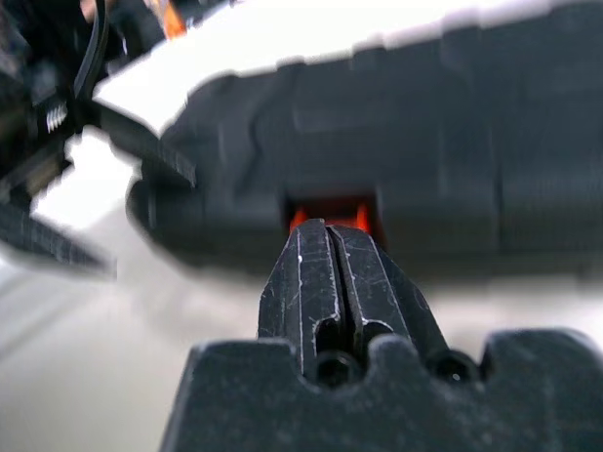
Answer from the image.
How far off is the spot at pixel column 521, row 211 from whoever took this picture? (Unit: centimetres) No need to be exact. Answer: Roughly 11 centimetres
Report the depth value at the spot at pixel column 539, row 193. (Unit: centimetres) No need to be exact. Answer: Roughly 11 centimetres
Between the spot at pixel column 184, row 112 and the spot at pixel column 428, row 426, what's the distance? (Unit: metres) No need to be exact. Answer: Roughly 0.20 metres
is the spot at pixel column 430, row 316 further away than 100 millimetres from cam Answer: No
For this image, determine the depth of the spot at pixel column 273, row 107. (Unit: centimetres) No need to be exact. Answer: Roughly 18 centimetres
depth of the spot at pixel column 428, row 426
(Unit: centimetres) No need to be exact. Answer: Roughly 4 centimetres
